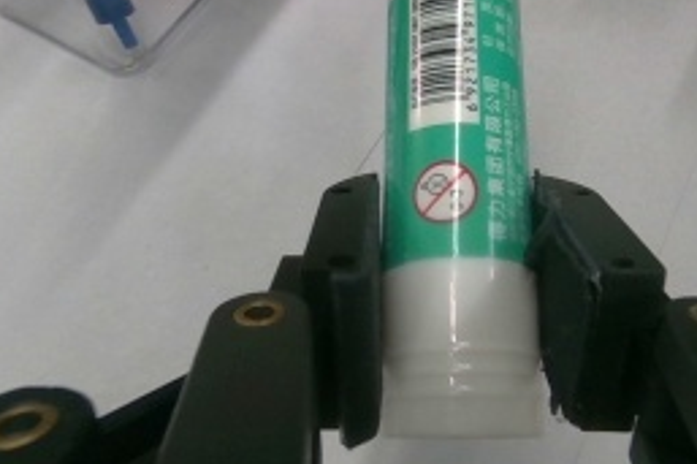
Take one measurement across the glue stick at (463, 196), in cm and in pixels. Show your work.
Physical size ≈ 2.1 cm
Opposite edges: (386, 196), (530, 196)
Size in pixels = 530 - 386 = 144 px
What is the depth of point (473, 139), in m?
0.084
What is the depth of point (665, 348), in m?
0.070
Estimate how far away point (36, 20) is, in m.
0.190
